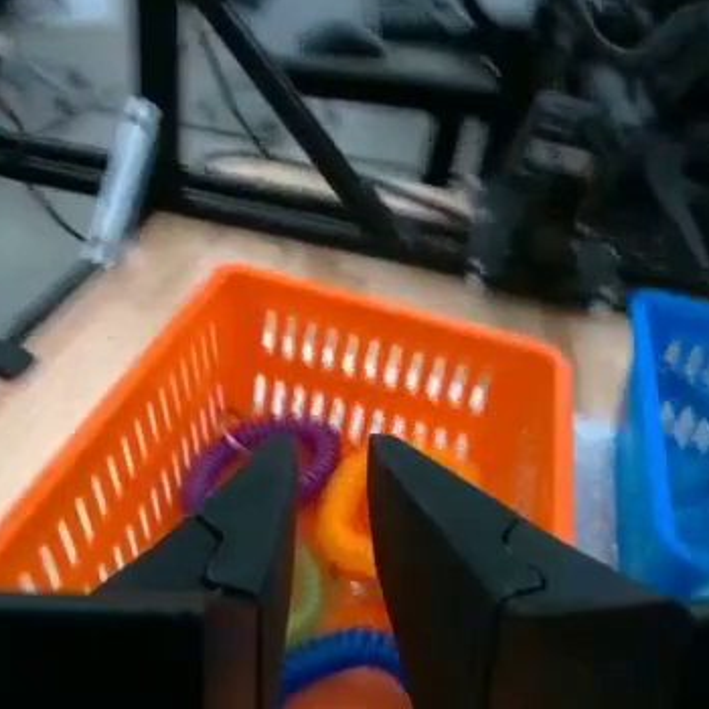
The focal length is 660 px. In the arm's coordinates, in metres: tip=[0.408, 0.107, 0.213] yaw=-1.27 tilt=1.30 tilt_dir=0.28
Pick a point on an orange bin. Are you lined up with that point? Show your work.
Orange bin: at (280, 345)
Spot straight below the gripper: below the picture
Gap right in the picture ≈ -0.003 m
Gap up in the picture ≈ 0.104 m
Picture right, in the arm's axes = (cos(yaw), sin(yaw)) = (cos(-1.27), sin(-1.27)) = (0.296, -0.955)
Picture up, in the arm's axes = (-sin(yaw), cos(yaw)) = (0.955, 0.296)
Move = gap right * picture right + gap up * picture up = -0.003 * (0.296, -0.955) + 0.104 * (0.955, 0.296) = (0.098, 0.034) m
Target = tip + move = (0.408, 0.107) + (0.098, 0.034) = (0.506, 0.141) m
Distance to move = sqrt(0.098^2 + 0.034^2) = 0.104 m
Lined up (within 0.02 m)? 0.104 >= 0.02, so no
